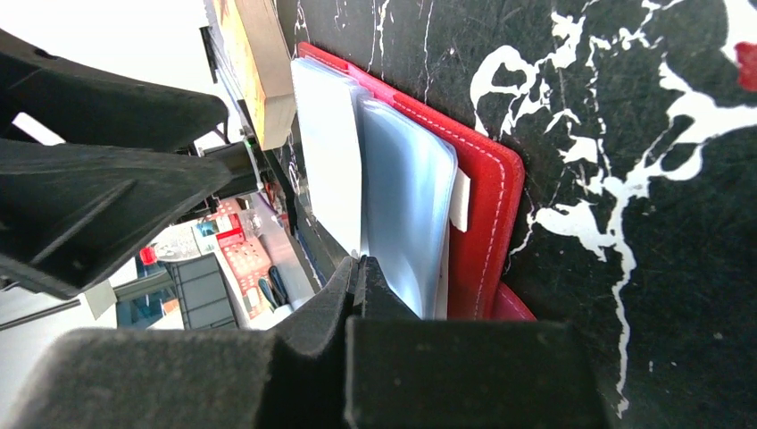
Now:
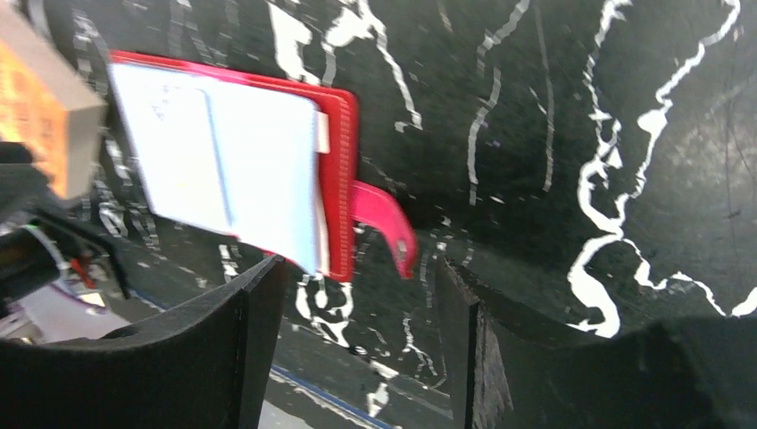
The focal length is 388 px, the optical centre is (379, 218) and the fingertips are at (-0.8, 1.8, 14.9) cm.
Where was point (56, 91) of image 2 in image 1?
[262, 75]
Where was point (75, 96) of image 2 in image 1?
[276, 81]
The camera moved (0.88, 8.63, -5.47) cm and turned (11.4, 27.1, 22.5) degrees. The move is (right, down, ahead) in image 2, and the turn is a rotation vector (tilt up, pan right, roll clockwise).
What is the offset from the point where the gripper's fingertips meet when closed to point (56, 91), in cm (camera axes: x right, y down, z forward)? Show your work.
Match in image 1: (262, 75)
Lens distortion: small
Without the rotation = (262, 75) rotated by (-11.4, -27.1, -22.5) degrees = (-28, 237)
Shift in y = 237 - 91 = 146 px
Pixels from centre = 237 - 218 = 19 px
Depth = (focal length · move down - pixels from centre · move ahead) / shift = (388 · 8.63 - 19 · (-5.47)) / 146 = (3348.44 - (-103.93)) / 146 = 3452.37 / 146 = 23.6 cm
Right of the camera ≈ -19.9 cm
Down from the camera ≈ -7.8 cm
Offset = (right, down, depth) - fingertips = (-19.9, -7.8, 23.6) - (-0.8, 1.8, 14.9) = (-19.1, -9.6, 8.7) cm
Between the fingers? no
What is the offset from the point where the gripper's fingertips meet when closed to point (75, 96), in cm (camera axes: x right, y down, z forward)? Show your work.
Match in image 1: (276, 81)
Lens distortion: small
Without the rotation = (276, 81) rotated by (-11.4, -27.1, -22.5) degrees = (-2, 238)
Shift in y = 238 - 96 = 142 px
Pixels from centre = 238 - 218 = 20 px
Depth = (focal length · move down - pixels from centre · move ahead) / shift = (388 · 8.63 - 20 · (-5.47)) / 142 = (3348.44 - (-109.4)) / 142 = 3457.84 / 142 = 24.4 cm
Right of the camera ≈ -19.4 cm
Down from the camera ≈ -7.7 cm
Offset = (right, down, depth) - fingertips = (-19.4, -7.7, 24.4) - (-0.8, 1.8, 14.9) = (-18.6, -9.5, 9.5) cm
Between the fingers? no
